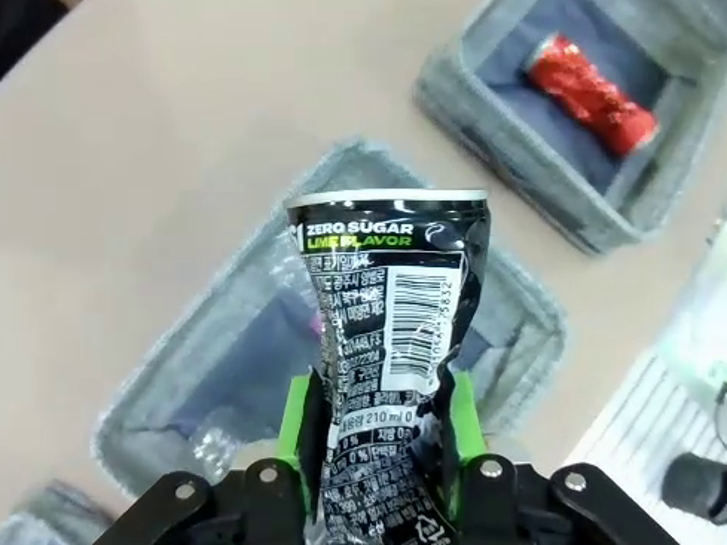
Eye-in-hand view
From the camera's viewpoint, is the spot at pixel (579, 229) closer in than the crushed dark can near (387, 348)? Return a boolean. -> False
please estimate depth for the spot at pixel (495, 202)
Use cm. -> 44.7 cm.
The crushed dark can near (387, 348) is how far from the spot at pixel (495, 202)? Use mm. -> 351 mm.
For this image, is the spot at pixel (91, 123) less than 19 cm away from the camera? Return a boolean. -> False
